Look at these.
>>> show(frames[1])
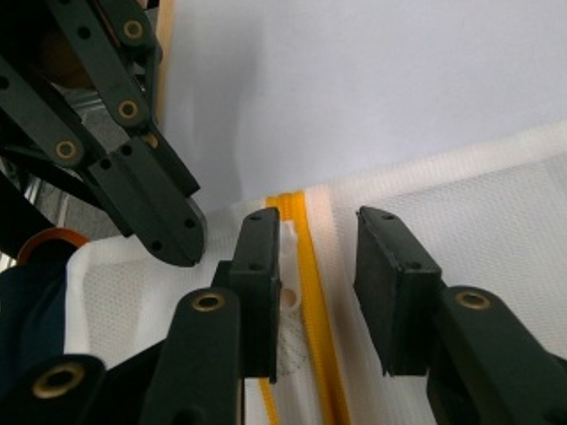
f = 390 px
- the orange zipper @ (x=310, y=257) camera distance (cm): 11.3
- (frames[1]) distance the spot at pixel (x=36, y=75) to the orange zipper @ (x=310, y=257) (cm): 9.6
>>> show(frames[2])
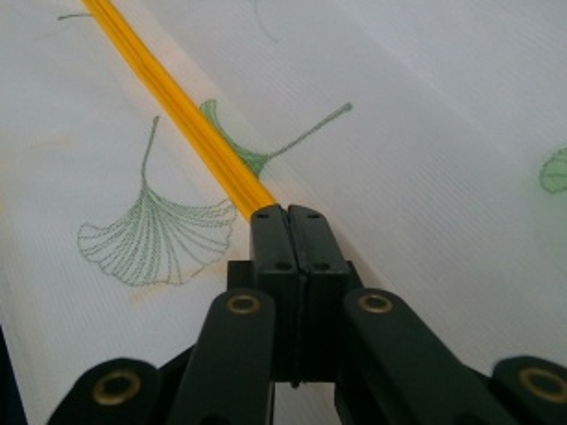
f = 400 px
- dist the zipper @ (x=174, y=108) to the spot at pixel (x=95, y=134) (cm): 3.3
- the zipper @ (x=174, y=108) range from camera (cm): 15.2
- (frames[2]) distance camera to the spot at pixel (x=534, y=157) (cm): 12.3
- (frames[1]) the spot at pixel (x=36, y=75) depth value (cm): 11.1
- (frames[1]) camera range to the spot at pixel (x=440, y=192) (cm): 11.2
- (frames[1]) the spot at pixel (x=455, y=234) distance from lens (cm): 10.6
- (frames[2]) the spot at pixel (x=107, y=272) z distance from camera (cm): 12.8
